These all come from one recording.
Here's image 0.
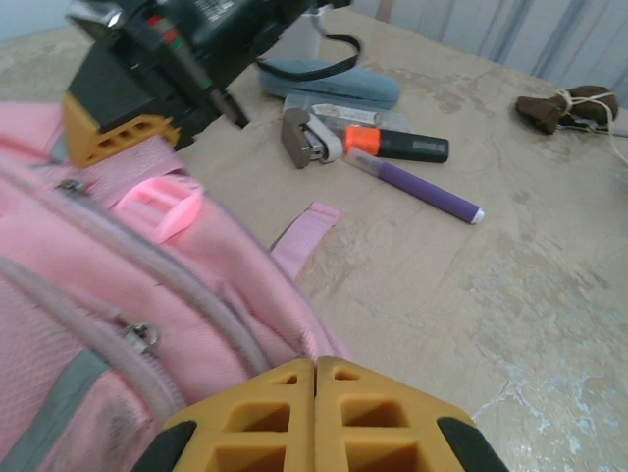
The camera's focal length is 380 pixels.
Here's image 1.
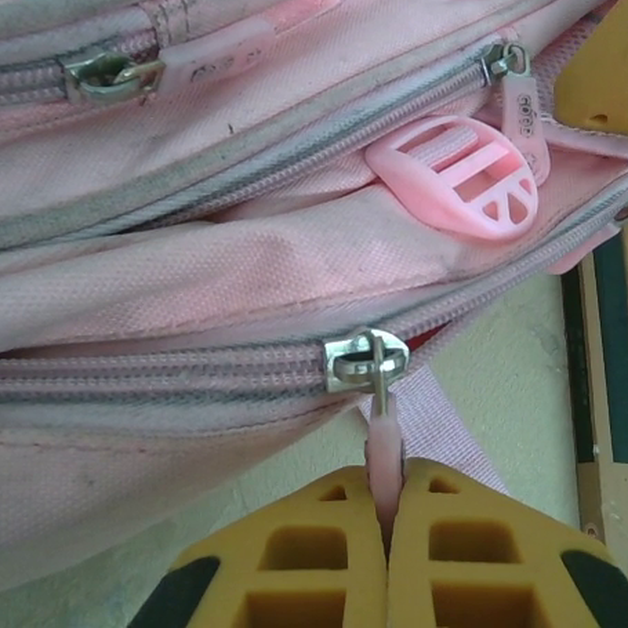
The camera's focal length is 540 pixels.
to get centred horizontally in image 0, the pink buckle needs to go right.
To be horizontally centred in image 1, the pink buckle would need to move left.
